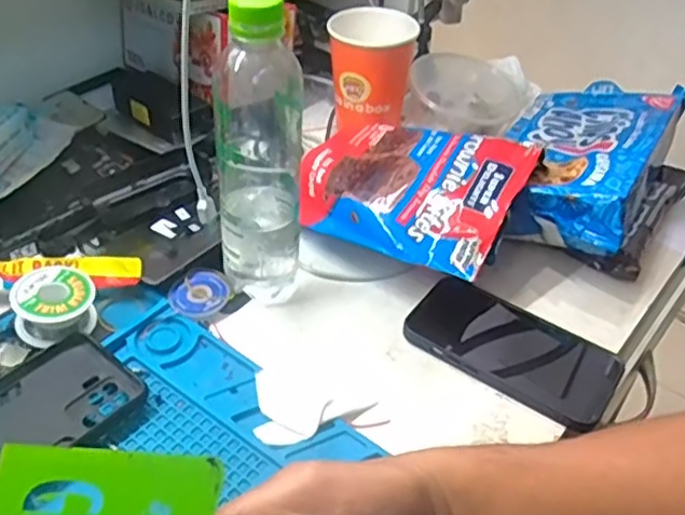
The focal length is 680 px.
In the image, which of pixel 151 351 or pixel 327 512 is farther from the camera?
pixel 151 351

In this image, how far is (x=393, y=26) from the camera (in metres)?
0.666

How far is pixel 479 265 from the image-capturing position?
512 millimetres

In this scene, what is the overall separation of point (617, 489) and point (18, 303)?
385mm

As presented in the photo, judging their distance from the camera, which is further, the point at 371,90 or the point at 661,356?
the point at 661,356

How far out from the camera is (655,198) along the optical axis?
0.630 metres

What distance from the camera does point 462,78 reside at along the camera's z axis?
2.586ft

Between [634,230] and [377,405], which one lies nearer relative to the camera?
[377,405]

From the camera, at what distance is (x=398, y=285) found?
55.5cm

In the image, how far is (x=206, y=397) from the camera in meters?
0.460

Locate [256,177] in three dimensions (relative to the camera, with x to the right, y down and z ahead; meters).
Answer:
(-0.082, -0.076, 0.650)

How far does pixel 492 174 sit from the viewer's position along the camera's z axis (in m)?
0.548

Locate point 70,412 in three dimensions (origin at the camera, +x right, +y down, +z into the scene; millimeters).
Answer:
(-174, 99, 435)

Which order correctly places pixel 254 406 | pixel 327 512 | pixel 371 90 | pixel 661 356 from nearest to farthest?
pixel 327 512 < pixel 254 406 < pixel 371 90 < pixel 661 356

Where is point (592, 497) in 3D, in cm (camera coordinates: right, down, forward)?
(11.5, 11.0, 31.5)

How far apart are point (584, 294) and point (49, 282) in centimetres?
41.5

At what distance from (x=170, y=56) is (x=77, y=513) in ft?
1.830

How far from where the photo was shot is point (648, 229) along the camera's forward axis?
590mm

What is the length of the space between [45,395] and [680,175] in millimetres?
590

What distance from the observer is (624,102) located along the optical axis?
2.177ft

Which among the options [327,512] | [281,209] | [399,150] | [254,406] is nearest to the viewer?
[327,512]

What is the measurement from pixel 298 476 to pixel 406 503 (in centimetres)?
5.1

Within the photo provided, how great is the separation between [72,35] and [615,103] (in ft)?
1.922
